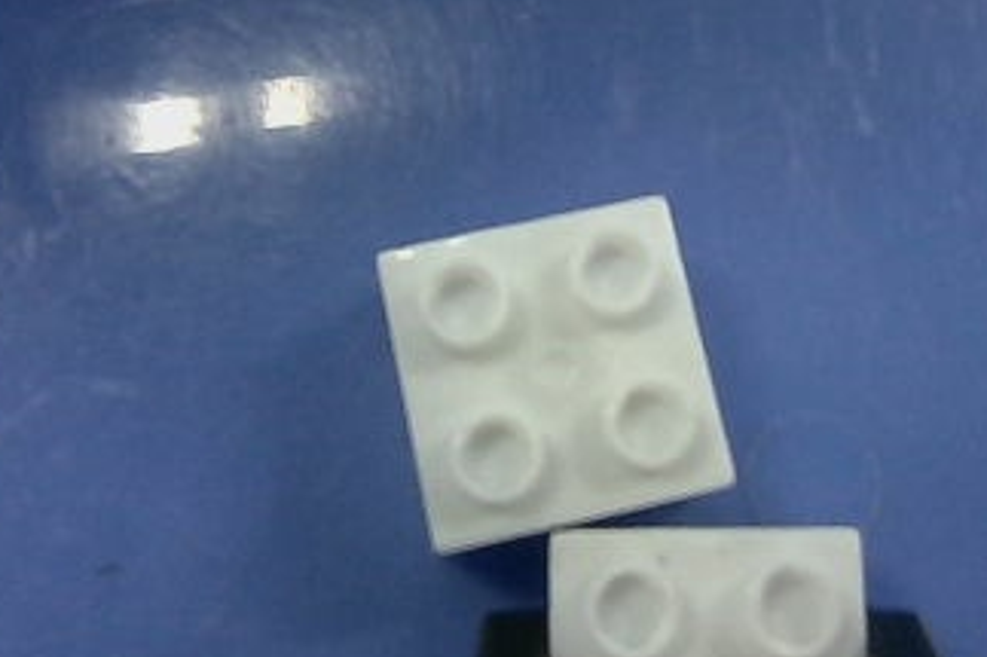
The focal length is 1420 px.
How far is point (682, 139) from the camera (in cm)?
17.8
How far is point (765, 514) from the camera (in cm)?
16.5
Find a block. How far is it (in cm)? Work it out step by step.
Pixel: (560, 395)
Endpoints: (520, 225), (586, 520)
Span in pixels = √((586 − 520)² + (520 − 225)²) = 302 px
Physical span ≈ 3.2 cm
Depth = focal length × physical span ÷ span in pixels = 1420 × 3.2 ÷ 302 = 15.0 cm
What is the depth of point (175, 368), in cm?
16.4
